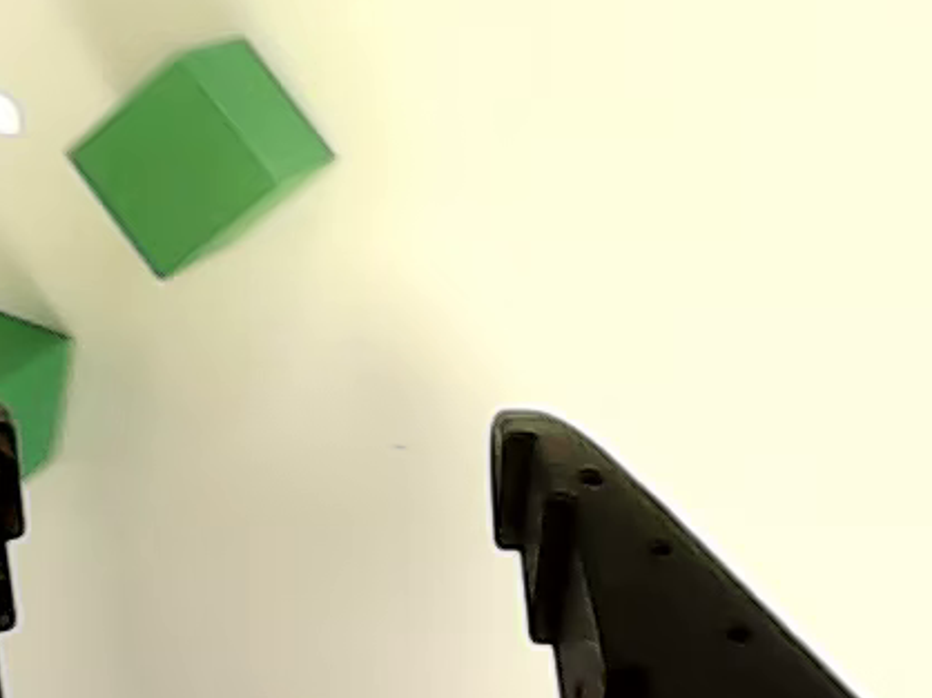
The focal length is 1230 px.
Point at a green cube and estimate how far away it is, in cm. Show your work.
Location: (208, 143)
Opposite edges: (114, 216), (281, 89)
Size in the image = √((281 - 114)² + (216 - 89)²) = 210 px
True size ≈ 2.8 cm
Depth = focal length × true size / size in the image = 1230 × 2.8 / 210 = 16.4 cm
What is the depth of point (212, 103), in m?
0.15
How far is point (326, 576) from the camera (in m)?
0.18
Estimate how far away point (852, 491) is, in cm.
15.3
